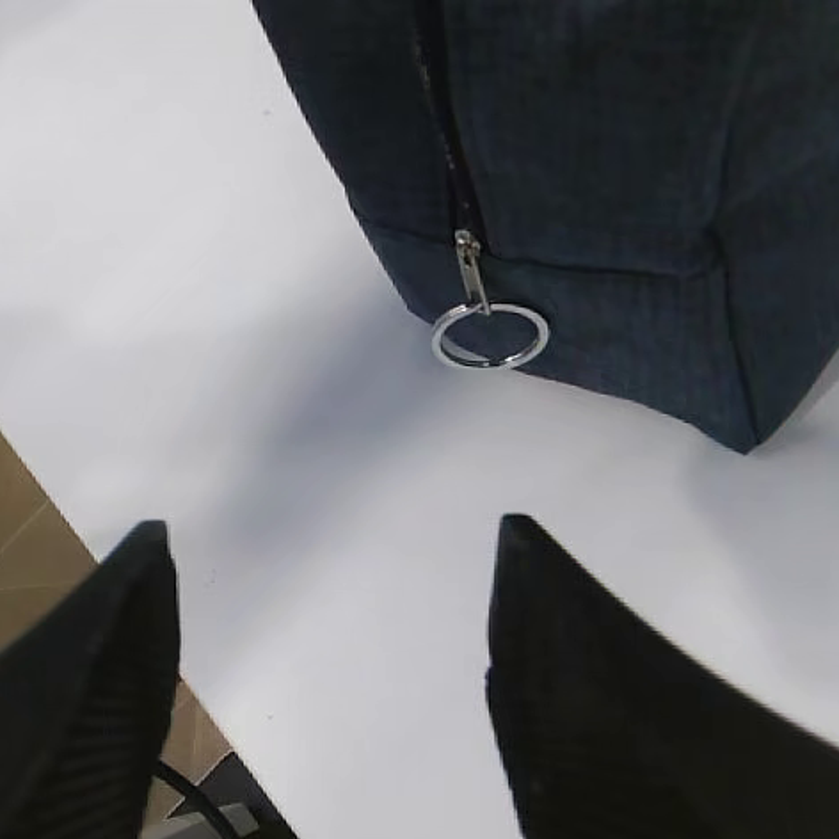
Distance and direction, both horizontal and vertical, from the gripper's aim to the bag at (633,199)?
[1] 6.1 cm to the left and 3.7 cm down
[2] 6.1 cm to the right and 3.7 cm up
[3] 6.1 cm to the left and 3.7 cm up
[4] 6.1 cm to the right and 3.7 cm down
Answer: 2
How much distance separates the camera from the bag at (633,199)?
[1] 33.8 cm
[2] 133.4 cm
[3] 67.2 cm
[4] 17.0 cm
Answer: 4
